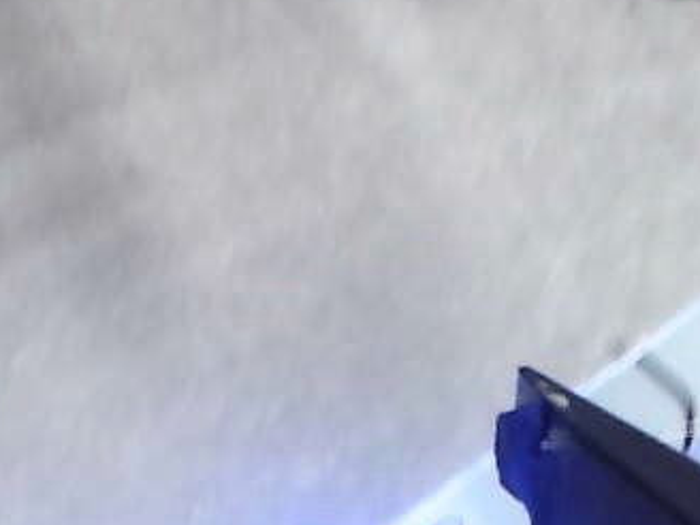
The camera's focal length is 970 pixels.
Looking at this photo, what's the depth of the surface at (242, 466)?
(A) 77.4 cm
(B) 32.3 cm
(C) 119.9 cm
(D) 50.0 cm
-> (B) 32.3 cm
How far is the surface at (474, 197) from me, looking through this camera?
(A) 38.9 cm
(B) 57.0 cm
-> (A) 38.9 cm
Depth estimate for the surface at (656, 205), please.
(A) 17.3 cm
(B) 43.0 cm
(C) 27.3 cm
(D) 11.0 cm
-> (B) 43.0 cm
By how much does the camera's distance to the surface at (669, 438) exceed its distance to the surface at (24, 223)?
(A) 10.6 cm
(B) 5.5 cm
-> (A) 10.6 cm
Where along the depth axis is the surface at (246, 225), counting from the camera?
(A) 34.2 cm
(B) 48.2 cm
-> (A) 34.2 cm
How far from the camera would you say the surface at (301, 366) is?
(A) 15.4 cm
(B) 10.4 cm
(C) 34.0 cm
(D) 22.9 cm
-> (C) 34.0 cm
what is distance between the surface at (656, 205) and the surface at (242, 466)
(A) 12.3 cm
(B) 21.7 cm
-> (B) 21.7 cm
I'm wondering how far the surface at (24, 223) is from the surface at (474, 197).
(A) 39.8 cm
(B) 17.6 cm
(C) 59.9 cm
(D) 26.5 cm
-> (B) 17.6 cm
